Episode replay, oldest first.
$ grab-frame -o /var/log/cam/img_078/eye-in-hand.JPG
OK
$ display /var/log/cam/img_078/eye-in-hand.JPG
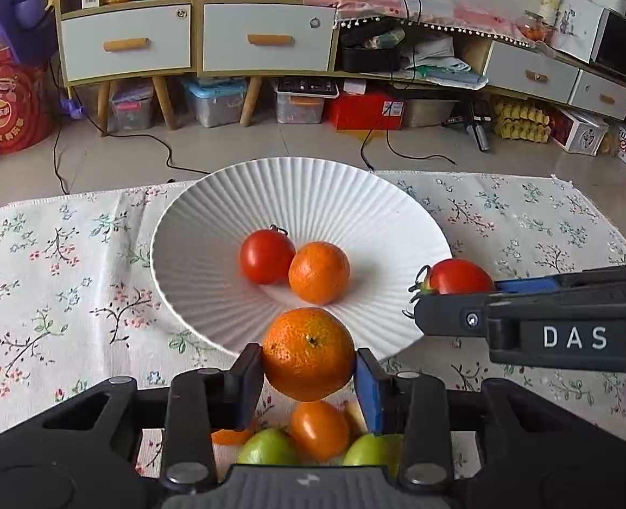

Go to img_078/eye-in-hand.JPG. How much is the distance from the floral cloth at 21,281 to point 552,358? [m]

0.349

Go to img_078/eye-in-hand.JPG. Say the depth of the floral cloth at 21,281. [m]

0.267

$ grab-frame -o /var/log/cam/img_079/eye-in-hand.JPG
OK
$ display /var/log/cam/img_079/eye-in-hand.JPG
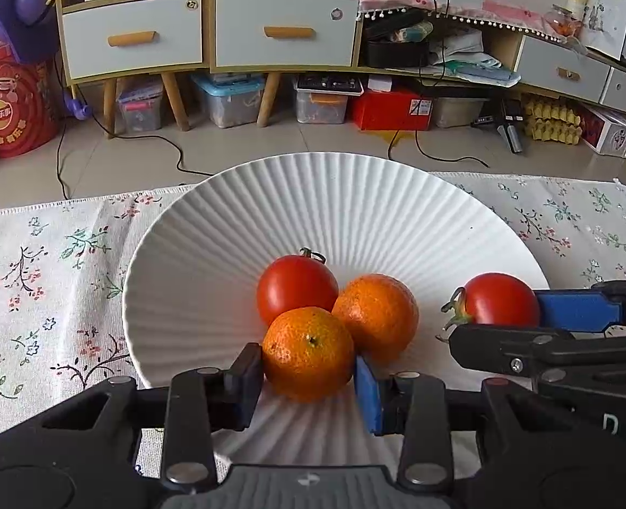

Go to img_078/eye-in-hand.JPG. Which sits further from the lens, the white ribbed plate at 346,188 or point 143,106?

point 143,106

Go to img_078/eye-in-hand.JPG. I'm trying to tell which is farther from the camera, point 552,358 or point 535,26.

point 535,26

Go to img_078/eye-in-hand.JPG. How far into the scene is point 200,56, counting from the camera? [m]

0.966

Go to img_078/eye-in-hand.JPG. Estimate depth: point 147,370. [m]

0.234

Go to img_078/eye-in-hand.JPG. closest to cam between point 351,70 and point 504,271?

point 504,271

